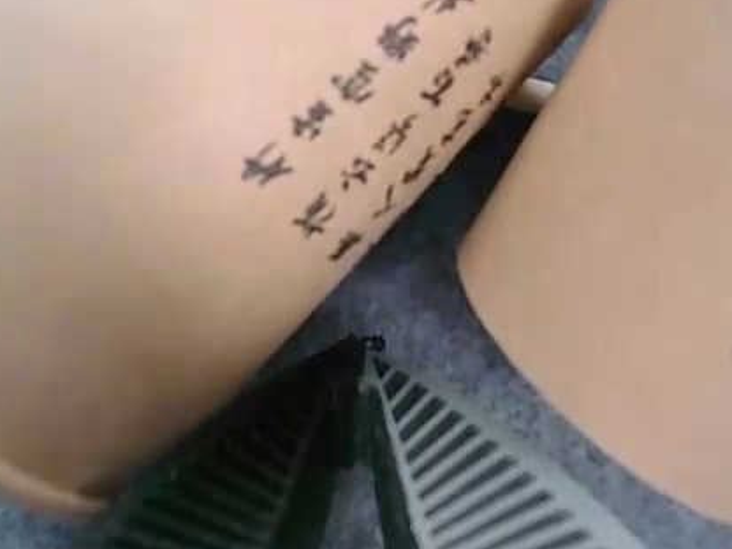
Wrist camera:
Judging from the image, how far is the spot at [430, 275] from the spot at [671, 541]?
A. 57 mm
B. 40 mm
C. 29 mm
A
In three-dimensional space, how far apart are the spot at [632, 37] and the spot at [581, 275]?
A. 14 mm
B. 25 mm
B
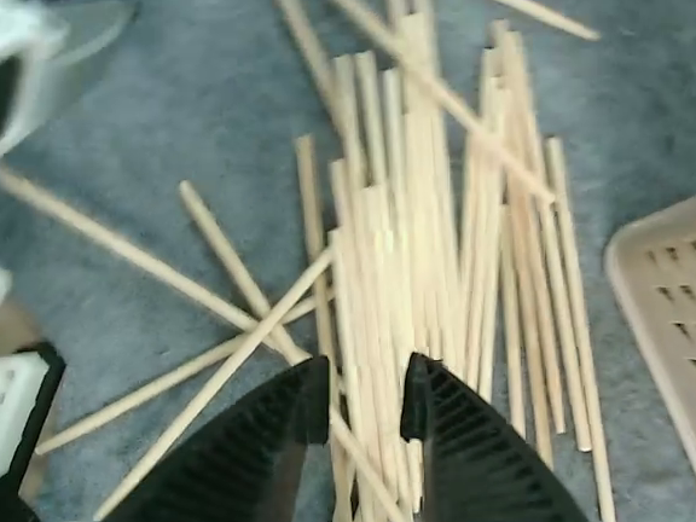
Judging from the image, how far is the spot at [61, 264] from the spot at [593, 80]?
A. 172 mm
B. 77 mm
C. 115 mm
D. 256 mm
D
In three-dimensional space, how far apart are the spot at [46, 172] and the spot at [659, 114]?
A. 426 mm
B. 281 mm
B
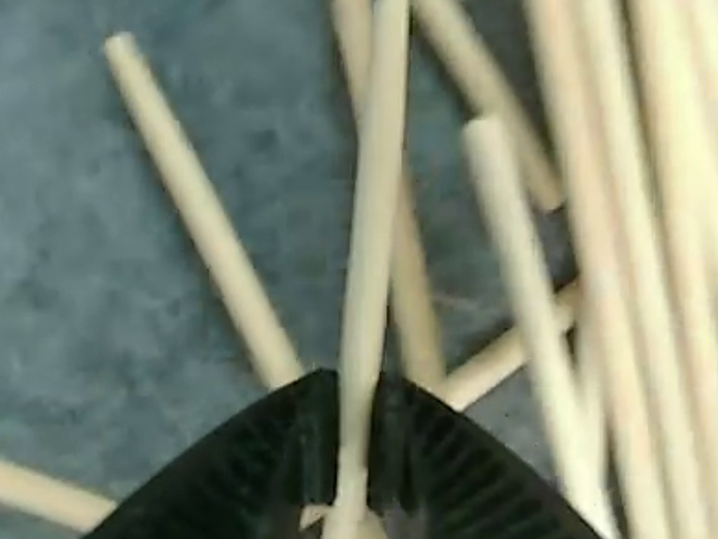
Judging from the image, how far is the spot at [237, 534] from the spot at [63, 28]?
A. 43 mm
B. 21 mm
C. 86 mm
C
In three-dimensional space, how far apart are the spot at [191, 451] and the spot at [43, 456]?
A. 27 mm
B. 50 mm
B
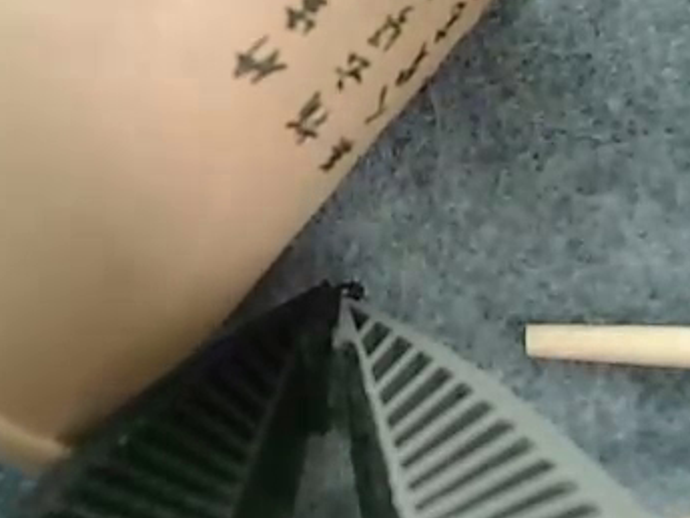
Judging from the image, how far is the spot at [688, 133] from the spot at [53, 69]?
A. 91 mm
B. 151 mm
A
In three-dimensional space, how far apart are the spot at [339, 392] and the spot at [520, 326]?
A. 30 mm
B. 58 mm
C. 16 mm
D. 9 mm
A
